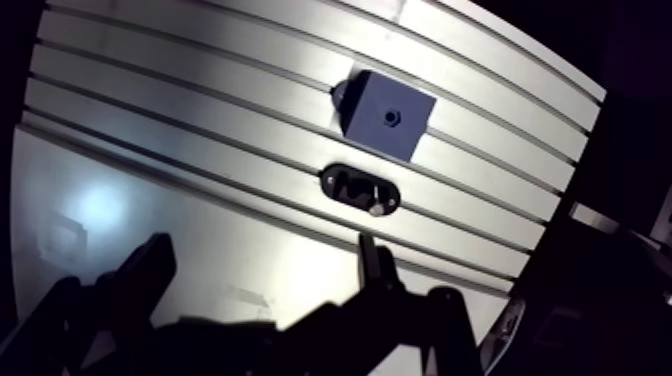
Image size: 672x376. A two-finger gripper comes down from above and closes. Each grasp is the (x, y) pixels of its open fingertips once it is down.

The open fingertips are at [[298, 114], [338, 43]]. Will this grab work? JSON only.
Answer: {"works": false, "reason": "misses"}

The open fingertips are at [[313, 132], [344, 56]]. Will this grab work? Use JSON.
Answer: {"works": false, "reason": "misses"}

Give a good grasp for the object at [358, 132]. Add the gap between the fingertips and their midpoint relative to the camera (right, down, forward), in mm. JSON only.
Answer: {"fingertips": [[364, 148], [391, 72]], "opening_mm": 89, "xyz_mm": [49, -95, 407]}

